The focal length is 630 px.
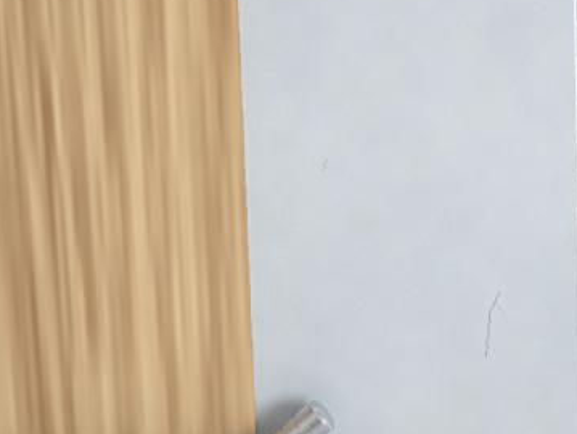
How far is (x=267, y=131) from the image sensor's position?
0.629ft

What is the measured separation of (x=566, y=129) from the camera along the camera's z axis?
0.189 meters

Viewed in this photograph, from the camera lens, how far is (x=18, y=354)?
20.2 cm

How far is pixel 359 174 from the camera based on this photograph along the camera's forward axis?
19.3cm

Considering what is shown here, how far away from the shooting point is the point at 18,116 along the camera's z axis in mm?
191

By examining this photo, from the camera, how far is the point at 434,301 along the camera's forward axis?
0.198 meters

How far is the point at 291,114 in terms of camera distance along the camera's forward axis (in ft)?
0.626

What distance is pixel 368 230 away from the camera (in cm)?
19.5
